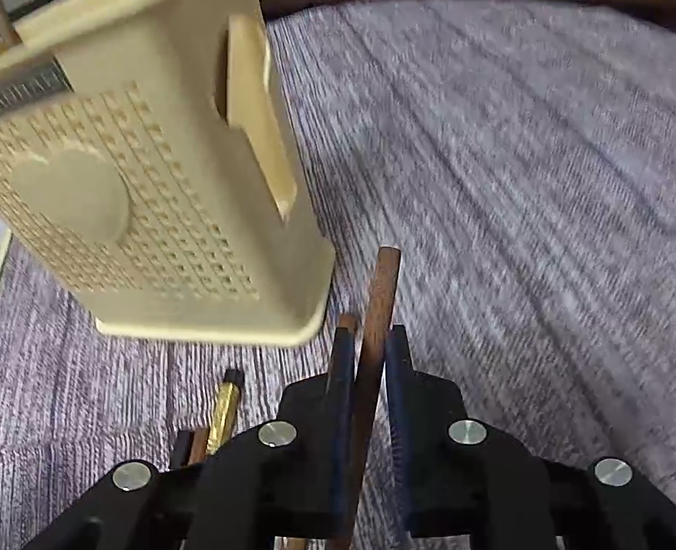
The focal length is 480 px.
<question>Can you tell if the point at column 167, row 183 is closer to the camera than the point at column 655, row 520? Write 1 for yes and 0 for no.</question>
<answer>0</answer>
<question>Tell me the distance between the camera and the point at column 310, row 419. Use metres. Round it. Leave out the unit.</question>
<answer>0.09</answer>
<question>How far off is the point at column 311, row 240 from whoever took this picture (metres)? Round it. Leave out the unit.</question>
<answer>0.21</answer>
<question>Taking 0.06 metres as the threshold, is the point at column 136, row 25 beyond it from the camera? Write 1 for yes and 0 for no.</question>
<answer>1</answer>
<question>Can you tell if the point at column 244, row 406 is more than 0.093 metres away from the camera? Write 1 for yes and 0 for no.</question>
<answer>1</answer>
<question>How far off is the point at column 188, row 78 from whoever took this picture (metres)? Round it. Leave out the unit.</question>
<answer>0.11</answer>
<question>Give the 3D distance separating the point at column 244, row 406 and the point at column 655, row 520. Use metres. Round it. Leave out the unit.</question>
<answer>0.17</answer>
